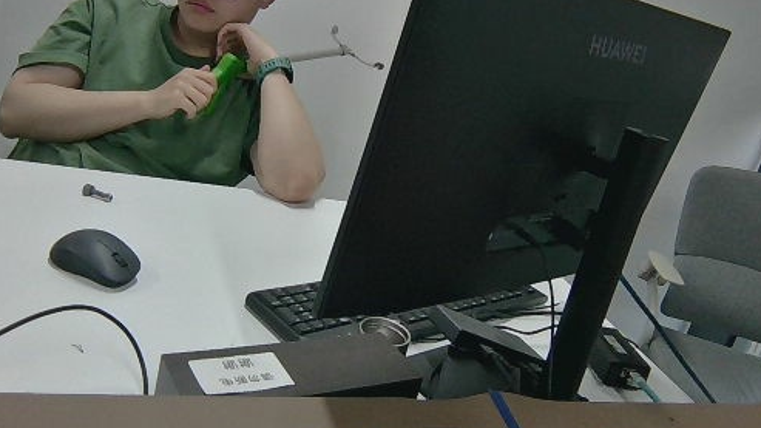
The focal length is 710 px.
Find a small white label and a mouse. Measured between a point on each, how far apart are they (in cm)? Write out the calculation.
Small white label: pixel (241, 373), depth ≈ 61.0 cm
Mouse: pixel (94, 255), depth ≈ 81.4 cm
Gap in the image plane ≈ 22.5 cm
Depth gap = 81.4 - 61.0 = 20.4 cm
Straight-line distance = sqrt(gap in the image plane^2 + depth gap^2) = sqrt(22.5^2 + 20.4^2) = 30.4 cm
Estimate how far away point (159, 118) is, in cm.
120.0
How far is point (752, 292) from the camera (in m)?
1.864
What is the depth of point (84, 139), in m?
1.199
